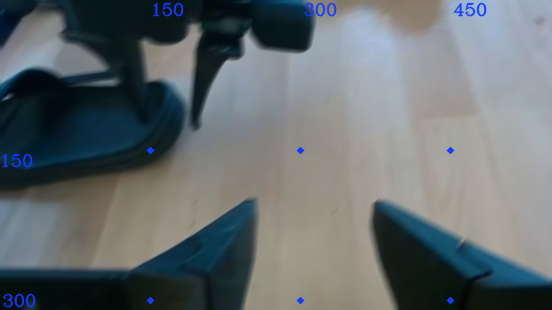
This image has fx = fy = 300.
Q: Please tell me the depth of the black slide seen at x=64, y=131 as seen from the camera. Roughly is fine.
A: 27 cm.
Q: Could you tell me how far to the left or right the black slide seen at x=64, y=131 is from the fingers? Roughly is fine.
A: 21 cm left.
